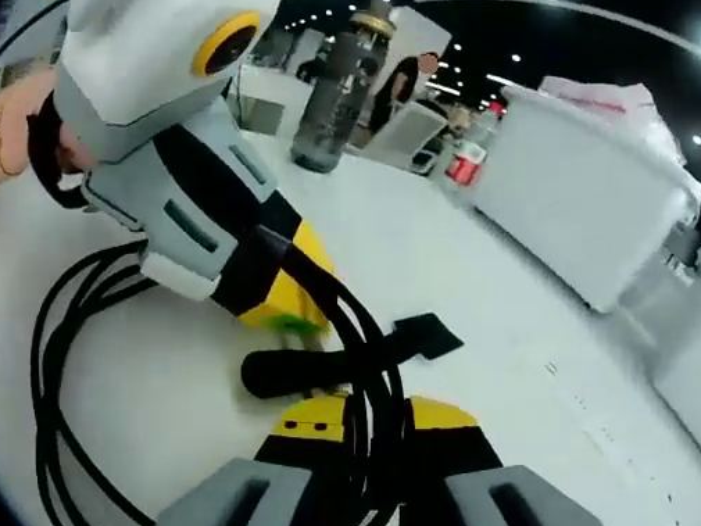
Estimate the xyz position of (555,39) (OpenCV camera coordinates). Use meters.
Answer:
(2.569, -2.952, 2.261)

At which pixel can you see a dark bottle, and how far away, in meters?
(340,88), 0.321 meters

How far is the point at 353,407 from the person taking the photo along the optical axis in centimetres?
9.6

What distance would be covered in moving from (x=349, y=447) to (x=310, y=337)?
0.269 feet

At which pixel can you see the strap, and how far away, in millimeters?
(419, 337), 177 millimeters

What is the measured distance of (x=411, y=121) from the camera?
4.368 ft

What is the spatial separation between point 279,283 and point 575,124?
1.663 ft

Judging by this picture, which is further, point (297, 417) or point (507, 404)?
point (507, 404)

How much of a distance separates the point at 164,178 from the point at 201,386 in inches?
3.31

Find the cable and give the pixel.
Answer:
[368, 361]

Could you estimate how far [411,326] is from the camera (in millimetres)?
184

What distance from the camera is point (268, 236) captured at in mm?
133

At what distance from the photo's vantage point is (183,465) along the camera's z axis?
0.242ft

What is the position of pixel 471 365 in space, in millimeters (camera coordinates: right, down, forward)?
(78, 69, 174)

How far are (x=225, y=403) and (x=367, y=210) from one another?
0.872 ft

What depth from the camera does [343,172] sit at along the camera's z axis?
42.1cm

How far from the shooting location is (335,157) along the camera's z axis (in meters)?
0.38

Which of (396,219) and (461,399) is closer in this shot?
(461,399)

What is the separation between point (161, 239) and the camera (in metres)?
0.09

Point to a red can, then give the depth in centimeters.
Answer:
[464,164], 54.9 centimeters

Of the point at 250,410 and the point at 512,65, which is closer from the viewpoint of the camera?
the point at 250,410
